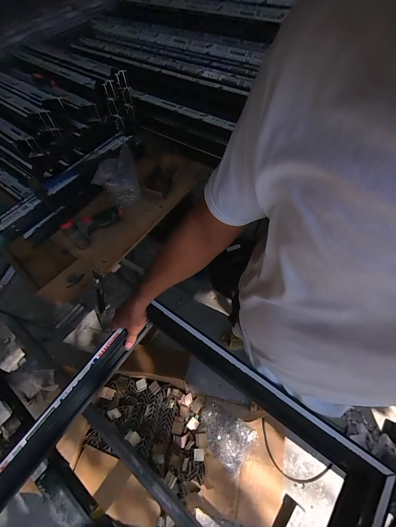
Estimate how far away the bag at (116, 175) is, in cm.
84.5
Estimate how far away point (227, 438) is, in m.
1.087
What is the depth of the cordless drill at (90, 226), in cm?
79.2
